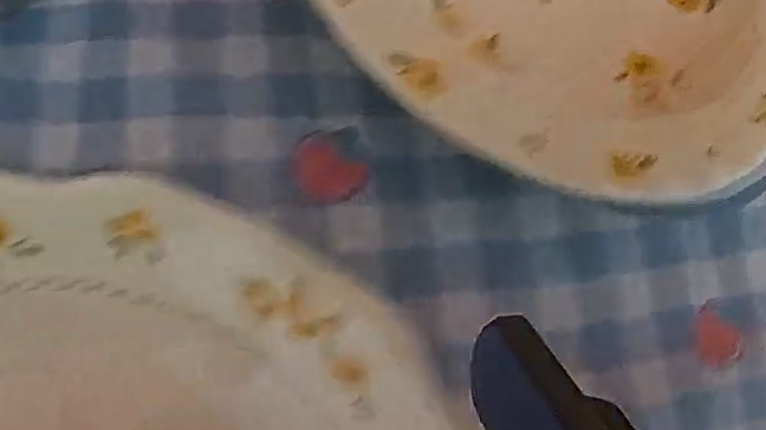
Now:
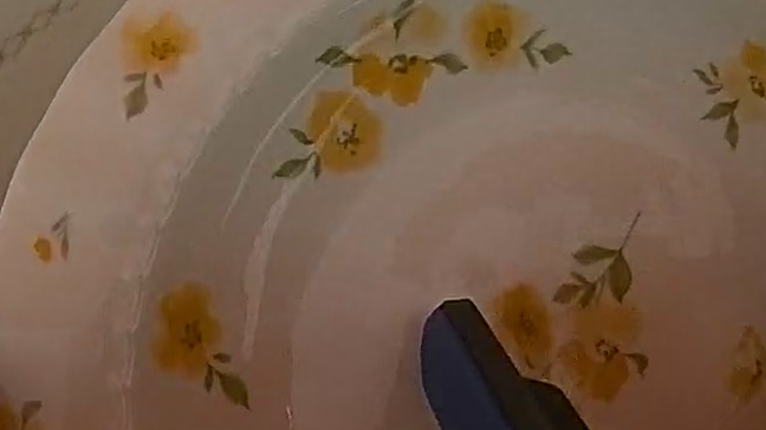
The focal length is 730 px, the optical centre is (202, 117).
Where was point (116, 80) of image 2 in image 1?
out of view
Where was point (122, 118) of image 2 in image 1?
out of view
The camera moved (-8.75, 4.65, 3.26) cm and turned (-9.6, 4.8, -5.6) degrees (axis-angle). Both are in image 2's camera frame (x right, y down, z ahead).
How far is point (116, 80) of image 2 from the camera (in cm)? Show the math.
Same point in image 1: out of view, so can't triangulate
Depth by eye ≈ 11.5 cm
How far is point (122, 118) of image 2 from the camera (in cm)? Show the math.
Same point in image 1: out of view, so can't triangulate
Depth by eye ≈ 11.3 cm
